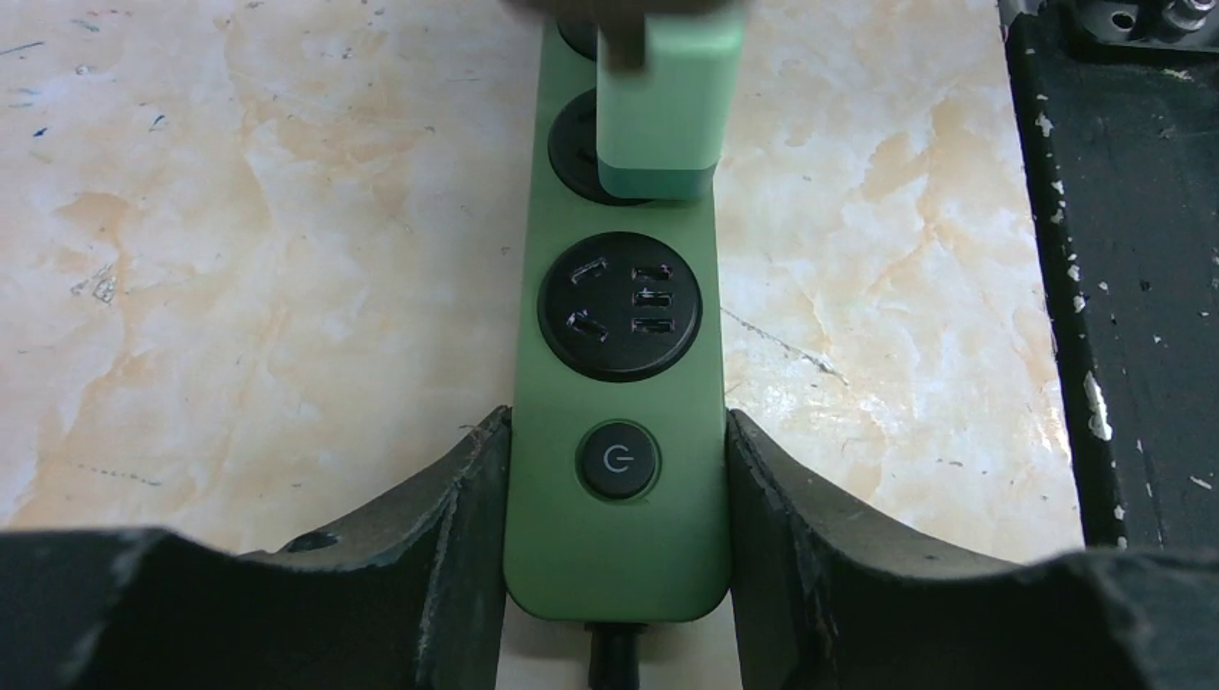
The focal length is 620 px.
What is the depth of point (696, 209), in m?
0.15
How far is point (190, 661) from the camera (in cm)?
3.7
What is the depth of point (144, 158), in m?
0.19
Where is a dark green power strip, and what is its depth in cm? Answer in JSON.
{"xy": [615, 545], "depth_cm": 12.0}
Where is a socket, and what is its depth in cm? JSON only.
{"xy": [620, 298], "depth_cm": 13.5}
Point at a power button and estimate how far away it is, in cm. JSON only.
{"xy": [620, 449], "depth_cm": 12.5}
